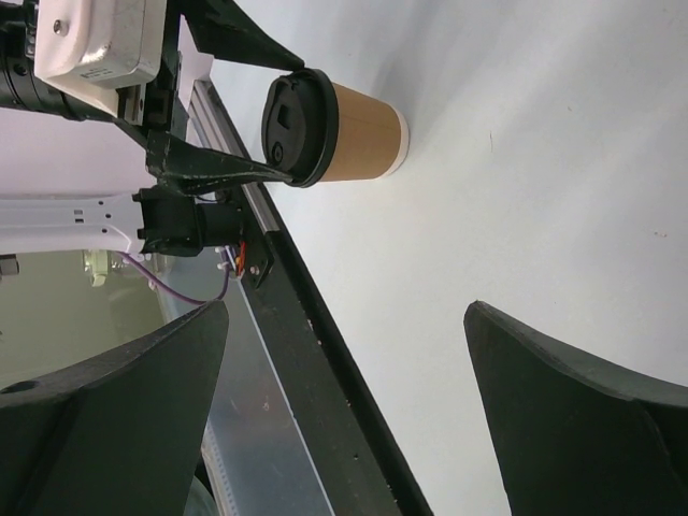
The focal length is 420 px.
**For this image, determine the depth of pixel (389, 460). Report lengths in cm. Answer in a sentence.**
Pixel (389, 460) is at a depth of 41.4 cm.

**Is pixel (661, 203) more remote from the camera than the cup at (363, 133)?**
no

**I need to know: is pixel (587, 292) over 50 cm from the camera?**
no

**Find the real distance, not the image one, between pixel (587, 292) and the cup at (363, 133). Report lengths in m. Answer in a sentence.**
The actual distance between pixel (587, 292) and the cup at (363, 133) is close to 0.180 m.

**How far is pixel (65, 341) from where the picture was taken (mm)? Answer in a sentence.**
From where the picture was taken, pixel (65, 341) is about 1480 mm away.

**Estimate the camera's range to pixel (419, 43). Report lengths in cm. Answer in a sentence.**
The camera sees pixel (419, 43) at a depth of 33.7 cm.

